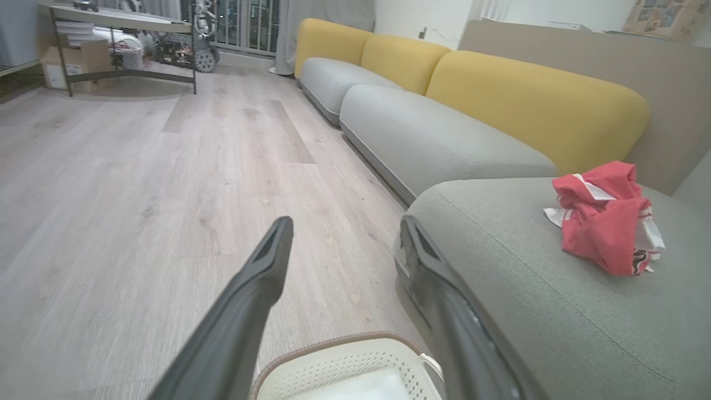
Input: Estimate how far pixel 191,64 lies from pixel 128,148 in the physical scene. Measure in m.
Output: 1.840 m
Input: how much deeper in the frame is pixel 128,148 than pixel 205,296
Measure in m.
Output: 0.508 m
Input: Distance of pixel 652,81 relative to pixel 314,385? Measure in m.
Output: 1.604 m
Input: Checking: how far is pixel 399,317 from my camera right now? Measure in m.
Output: 0.711 m
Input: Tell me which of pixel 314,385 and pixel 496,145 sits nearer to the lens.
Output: Pixel 314,385
